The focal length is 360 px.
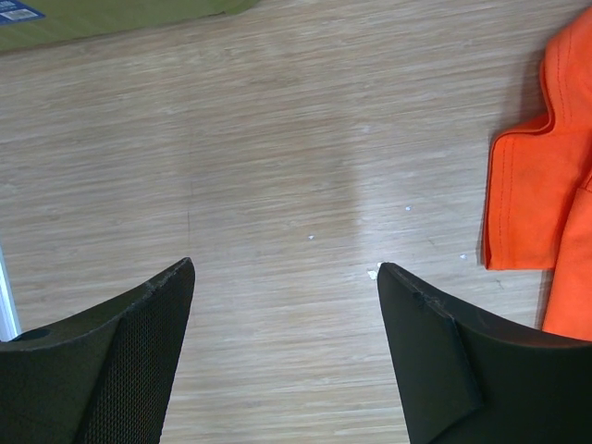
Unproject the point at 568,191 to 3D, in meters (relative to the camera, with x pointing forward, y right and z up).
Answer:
(0.278, 0.210, 0.025)

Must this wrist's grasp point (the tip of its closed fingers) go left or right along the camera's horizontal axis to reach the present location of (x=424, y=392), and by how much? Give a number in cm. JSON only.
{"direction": "right", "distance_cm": 3.9}

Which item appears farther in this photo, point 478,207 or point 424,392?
point 478,207

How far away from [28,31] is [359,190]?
10.31 inches

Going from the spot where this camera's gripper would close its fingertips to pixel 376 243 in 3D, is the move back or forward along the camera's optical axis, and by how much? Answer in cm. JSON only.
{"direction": "forward", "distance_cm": 14.9}

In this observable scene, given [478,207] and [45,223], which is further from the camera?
[45,223]

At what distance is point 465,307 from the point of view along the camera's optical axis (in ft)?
0.316

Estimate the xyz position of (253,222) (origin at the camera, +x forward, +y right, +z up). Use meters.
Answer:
(0.304, -0.036, 0.001)

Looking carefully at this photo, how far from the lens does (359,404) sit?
0.317 metres

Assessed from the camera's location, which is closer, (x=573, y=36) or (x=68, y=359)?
(x=68, y=359)

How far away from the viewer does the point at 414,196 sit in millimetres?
290

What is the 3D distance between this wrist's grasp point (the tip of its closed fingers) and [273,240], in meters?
0.156

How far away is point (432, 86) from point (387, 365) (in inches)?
9.13

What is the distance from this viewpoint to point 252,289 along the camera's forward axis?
31.2cm

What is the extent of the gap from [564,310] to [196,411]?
328 mm

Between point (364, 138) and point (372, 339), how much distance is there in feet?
0.552

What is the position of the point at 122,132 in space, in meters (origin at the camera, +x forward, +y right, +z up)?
(0.304, -0.147, 0.077)

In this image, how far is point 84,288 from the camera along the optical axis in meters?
0.325

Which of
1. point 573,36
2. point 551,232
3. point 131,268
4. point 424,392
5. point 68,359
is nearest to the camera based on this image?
point 68,359

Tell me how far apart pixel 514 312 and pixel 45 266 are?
409 mm

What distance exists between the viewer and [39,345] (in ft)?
0.222

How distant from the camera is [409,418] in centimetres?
11.4

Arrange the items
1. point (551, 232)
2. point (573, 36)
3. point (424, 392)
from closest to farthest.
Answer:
point (424, 392) → point (573, 36) → point (551, 232)

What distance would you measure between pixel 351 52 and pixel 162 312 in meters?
0.247

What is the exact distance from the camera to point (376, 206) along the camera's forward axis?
0.294m

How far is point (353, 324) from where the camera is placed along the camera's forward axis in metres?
0.308

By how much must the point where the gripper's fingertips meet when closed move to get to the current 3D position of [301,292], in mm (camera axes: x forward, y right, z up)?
(159, 7, -40)
